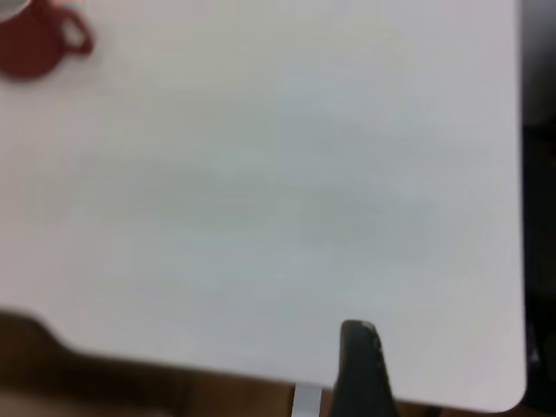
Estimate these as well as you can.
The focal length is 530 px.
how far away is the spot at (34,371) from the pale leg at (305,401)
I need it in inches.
10.1

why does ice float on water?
Ice is less dense than liquid water because its molecules spread into an open crystal structure when it freezes.

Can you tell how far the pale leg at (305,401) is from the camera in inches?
18.7

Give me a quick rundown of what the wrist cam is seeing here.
A white tabletop with rounded corners fills most of the frame, with a dark red mug at the top left. A black gripper finger pokes in at the bottom, and there's brown flooring below the table edge. The right side beyond the table is mostly dark.

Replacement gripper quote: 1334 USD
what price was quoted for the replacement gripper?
1334 USD

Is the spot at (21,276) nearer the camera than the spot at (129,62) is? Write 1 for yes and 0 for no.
1

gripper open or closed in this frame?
Can't tell, only one finger is clearly visible

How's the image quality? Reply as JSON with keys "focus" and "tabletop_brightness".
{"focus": "blurry", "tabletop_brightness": "bright"}

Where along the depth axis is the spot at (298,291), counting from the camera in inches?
19.6

